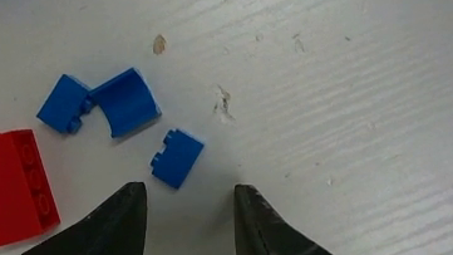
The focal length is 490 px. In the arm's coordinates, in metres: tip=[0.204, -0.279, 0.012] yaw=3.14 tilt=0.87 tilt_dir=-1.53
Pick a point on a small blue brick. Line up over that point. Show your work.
Small blue brick: pixel (176, 158)
Spot straight below the gripper: (197, 193)
Gap right in the image ≈ -0.005 m
Gap up in the image ≈ 0.011 m
Image right, in the arm's axes = (cos(yaw), sin(yaw)) = (cos(3.14), sin(3.14)) = (-1.000, 0.002)
Image up, in the arm's axes = (-sin(yaw), cos(yaw)) = (-0.002, -1.000)
Move = gap right * image right + gap up * image up = -0.005 * (-1.000, 0.002) + 0.011 * (-0.002, -1.000) = (0.005, -0.011) m
New position = tip + move = (0.204, -0.279) + (0.005, -0.011) = (0.209, -0.290) m
Distance to move = sqrt(0.005^2 + (-0.011)^2) = 0.012 m
Lined up before the move (within 0.02 m)? 0.012 < 0.02, so yes
